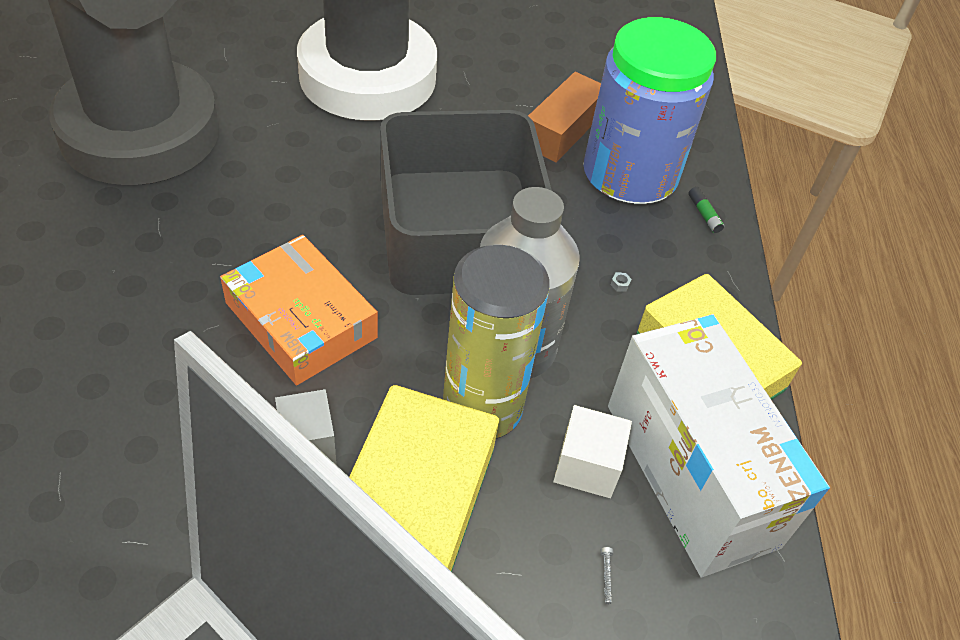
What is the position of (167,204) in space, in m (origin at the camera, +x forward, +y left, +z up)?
(0.694, 0.239, 0.088)

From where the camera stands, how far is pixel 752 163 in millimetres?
2234

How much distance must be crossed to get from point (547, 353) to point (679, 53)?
241 mm

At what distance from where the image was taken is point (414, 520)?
0.503m

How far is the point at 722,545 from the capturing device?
0.504 m

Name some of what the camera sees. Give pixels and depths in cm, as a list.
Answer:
- can (495,331): 49.3 cm
- box (300,308): 60.3 cm

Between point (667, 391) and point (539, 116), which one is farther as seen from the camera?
point (539, 116)

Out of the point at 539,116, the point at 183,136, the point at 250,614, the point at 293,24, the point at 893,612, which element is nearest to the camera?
the point at 250,614

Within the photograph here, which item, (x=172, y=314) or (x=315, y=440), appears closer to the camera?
(x=315, y=440)

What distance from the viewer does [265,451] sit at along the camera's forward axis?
0.358 m

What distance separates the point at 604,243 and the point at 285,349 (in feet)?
0.871

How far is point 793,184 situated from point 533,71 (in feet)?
5.048

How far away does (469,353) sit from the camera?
0.516m

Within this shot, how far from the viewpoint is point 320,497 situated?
343mm

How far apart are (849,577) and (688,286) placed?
45.34 inches

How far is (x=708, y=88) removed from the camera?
66.3cm

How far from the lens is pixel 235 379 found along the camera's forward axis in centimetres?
36.0

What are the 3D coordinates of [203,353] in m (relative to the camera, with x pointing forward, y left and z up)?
(0.366, 0.112, -0.014)
